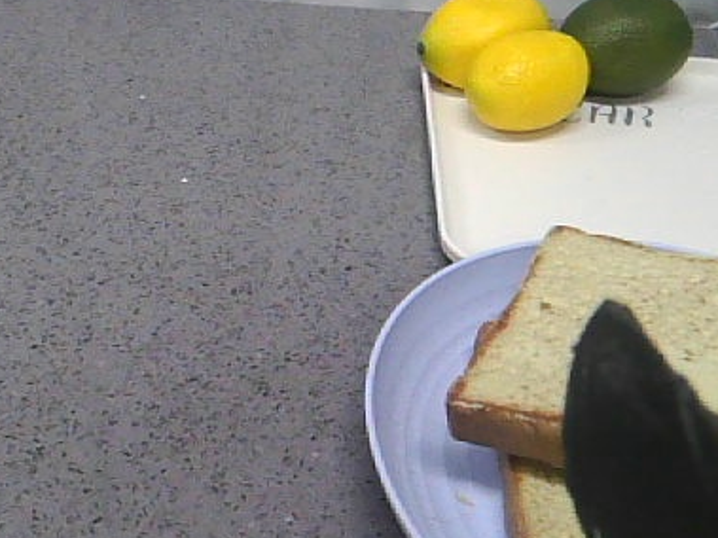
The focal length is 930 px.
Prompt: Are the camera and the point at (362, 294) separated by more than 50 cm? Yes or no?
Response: no

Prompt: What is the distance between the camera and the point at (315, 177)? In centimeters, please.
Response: Approximately 50.5 cm.

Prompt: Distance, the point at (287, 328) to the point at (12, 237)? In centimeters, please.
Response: ~14.6 cm

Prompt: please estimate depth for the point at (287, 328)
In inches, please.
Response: 15.8 in or so.

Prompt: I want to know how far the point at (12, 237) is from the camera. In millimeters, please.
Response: About 436 mm from the camera.

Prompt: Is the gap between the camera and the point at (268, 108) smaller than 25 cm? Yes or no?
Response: no

